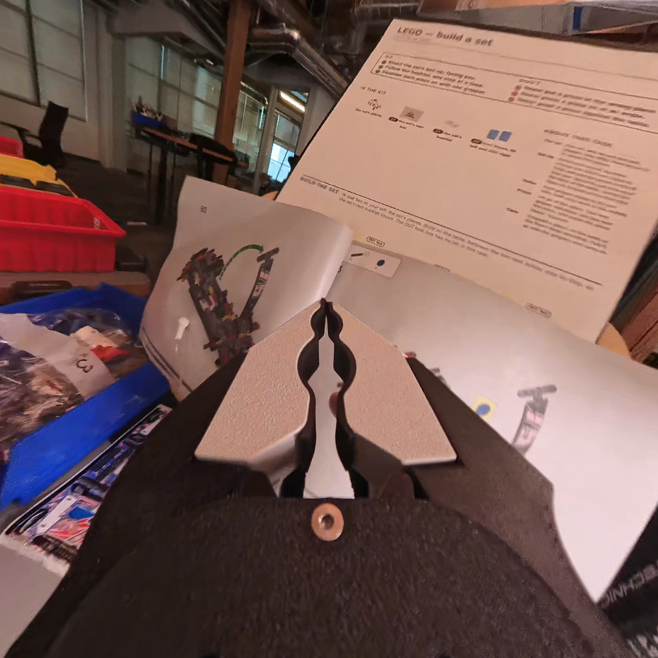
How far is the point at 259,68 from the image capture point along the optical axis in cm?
469.9

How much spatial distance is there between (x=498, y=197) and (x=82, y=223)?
0.954 metres

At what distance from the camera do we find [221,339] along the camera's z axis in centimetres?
24.7

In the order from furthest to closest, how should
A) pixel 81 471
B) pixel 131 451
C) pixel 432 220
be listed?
1. pixel 131 451
2. pixel 81 471
3. pixel 432 220

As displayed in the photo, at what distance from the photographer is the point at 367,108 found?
272 mm

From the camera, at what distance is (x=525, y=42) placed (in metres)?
0.249

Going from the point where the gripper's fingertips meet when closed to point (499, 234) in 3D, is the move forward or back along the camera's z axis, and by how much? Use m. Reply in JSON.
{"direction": "forward", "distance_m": 0.062}

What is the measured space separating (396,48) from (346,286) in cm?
26.5

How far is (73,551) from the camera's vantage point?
0.861 ft

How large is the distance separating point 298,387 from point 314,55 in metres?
4.837

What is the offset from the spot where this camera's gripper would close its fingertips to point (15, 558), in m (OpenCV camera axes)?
(-0.280, 0.220, 0.094)

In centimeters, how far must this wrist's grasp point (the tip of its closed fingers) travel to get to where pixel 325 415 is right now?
9.7

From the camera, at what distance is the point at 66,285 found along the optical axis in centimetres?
52.3

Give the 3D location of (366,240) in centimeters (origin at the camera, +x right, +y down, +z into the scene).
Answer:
(3.3, -7.7, 23.9)

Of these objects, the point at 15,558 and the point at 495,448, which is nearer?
the point at 495,448

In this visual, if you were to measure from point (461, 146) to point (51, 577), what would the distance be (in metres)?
0.523

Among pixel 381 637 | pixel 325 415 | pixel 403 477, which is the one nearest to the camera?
pixel 381 637

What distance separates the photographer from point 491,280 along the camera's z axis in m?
0.208

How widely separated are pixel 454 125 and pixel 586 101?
0.328ft

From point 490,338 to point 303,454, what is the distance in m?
0.167

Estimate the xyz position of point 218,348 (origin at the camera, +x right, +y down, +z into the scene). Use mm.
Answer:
(-99, 17, 247)

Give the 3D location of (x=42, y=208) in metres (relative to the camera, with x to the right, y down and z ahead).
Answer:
(-0.704, -0.297, 0.679)

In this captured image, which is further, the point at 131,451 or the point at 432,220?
the point at 131,451

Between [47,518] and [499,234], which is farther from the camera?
[47,518]

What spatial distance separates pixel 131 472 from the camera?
6.1cm

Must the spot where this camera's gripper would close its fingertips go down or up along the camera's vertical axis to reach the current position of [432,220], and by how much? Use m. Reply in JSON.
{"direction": "up", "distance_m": 0.076}

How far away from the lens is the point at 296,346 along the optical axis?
10.0cm
